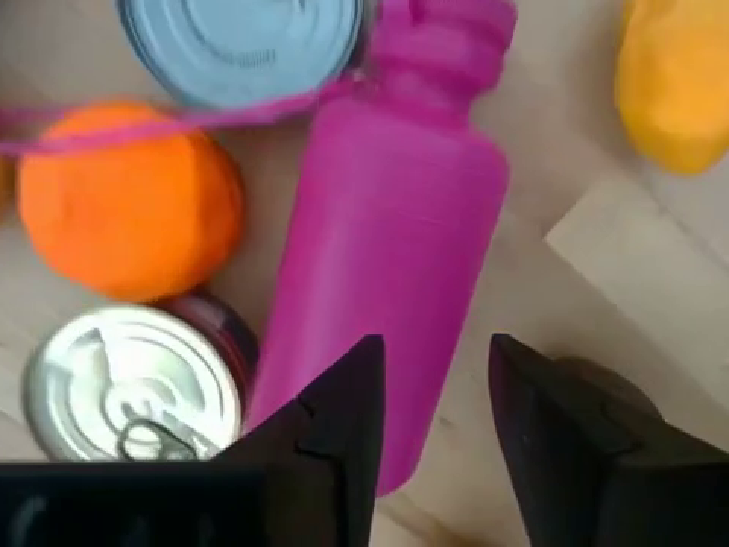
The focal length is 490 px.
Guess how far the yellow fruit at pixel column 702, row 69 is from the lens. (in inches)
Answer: 6.1 inches
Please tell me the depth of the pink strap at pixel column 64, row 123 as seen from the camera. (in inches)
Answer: 6.6 inches
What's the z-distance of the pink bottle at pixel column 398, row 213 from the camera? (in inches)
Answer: 6.0 inches
